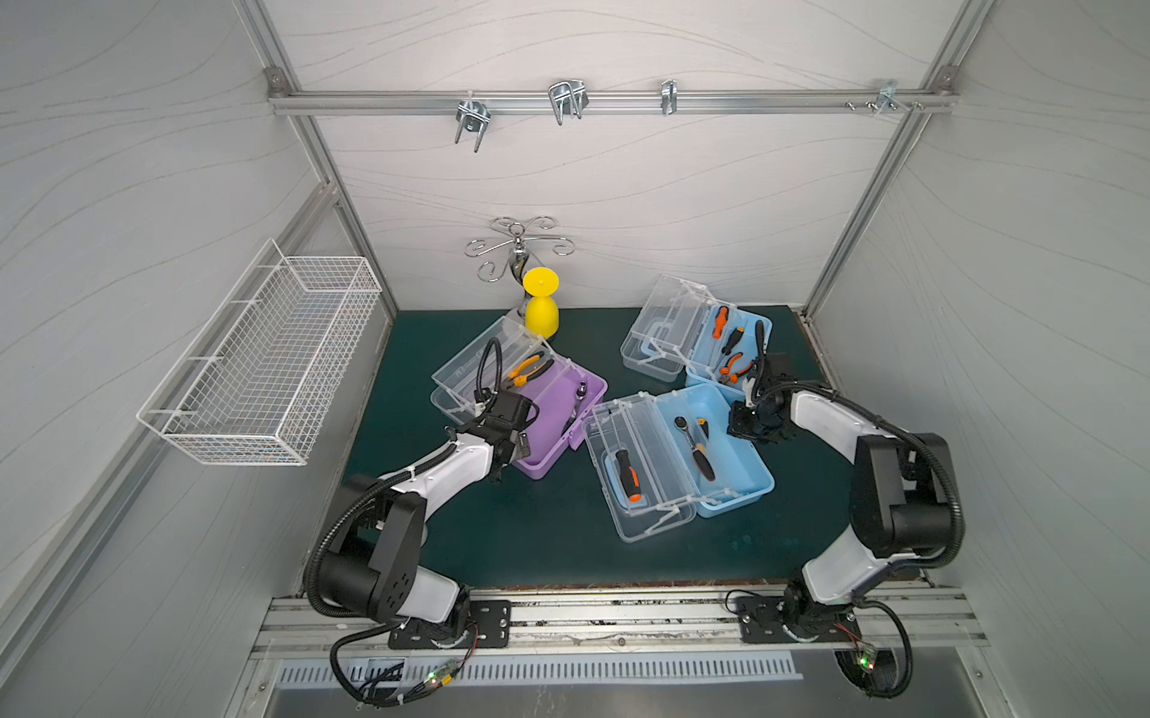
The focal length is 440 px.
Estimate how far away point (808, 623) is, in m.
0.684
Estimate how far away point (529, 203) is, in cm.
99.4
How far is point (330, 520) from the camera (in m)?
0.450
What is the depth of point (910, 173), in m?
0.916
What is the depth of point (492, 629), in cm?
73.9
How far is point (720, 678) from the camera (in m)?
0.709
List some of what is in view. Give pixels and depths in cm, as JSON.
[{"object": "small blue toolbox clear lid", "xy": [665, 340], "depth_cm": 103.8}, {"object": "silver hook stand", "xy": [513, 253], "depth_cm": 96.5}, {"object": "black handled screwdriver", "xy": [735, 337], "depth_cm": 116.0}, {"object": "orange handled screwdriver", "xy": [723, 315], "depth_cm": 110.6}, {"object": "white wire basket", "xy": [277, 350], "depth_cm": 73.2}]
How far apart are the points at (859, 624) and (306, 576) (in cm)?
84.5
